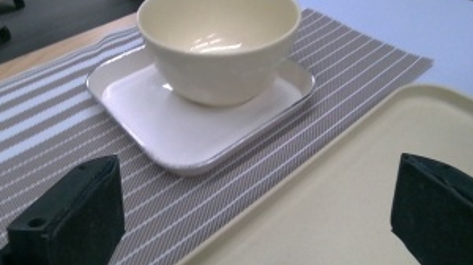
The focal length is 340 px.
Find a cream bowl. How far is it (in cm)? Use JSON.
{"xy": [216, 24], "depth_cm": 30.5}
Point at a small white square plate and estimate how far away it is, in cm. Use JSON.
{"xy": [189, 133], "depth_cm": 25.9}
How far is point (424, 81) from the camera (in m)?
0.299
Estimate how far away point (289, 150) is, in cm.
24.7
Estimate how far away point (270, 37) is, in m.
0.292
